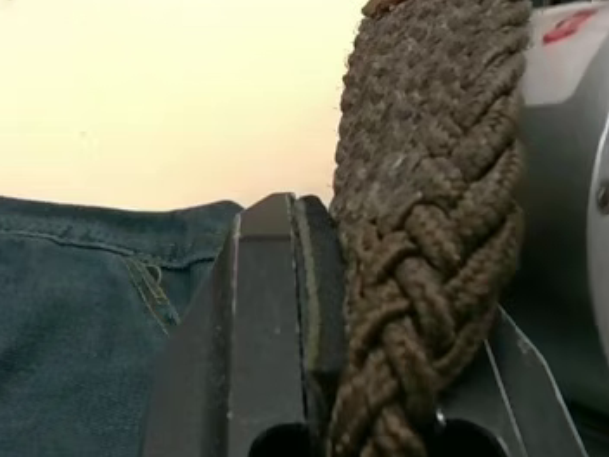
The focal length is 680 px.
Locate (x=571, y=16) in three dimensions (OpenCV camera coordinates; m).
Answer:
(0.044, -0.035, 0.110)

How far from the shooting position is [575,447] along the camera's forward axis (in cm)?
6.2

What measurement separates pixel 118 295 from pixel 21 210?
0.217 ft

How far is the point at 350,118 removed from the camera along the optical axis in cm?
9.0

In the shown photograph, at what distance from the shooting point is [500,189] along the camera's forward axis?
6.3cm

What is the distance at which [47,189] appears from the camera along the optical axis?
1.075ft

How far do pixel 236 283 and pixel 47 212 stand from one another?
0.26 m

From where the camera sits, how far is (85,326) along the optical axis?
27.0 centimetres

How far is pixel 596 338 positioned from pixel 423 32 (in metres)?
0.05

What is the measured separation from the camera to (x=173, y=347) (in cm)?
6.8

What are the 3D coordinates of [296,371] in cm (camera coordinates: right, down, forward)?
(-0.1, 1.3, 6.2)

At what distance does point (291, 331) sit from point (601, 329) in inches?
2.07

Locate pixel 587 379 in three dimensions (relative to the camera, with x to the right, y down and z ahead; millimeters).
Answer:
(42, 22, 103)

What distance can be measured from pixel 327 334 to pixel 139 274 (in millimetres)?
235

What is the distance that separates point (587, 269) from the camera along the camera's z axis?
94 millimetres

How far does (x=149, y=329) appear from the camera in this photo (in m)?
0.27

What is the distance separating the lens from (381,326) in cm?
6.2

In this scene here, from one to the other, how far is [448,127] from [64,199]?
0.944 ft
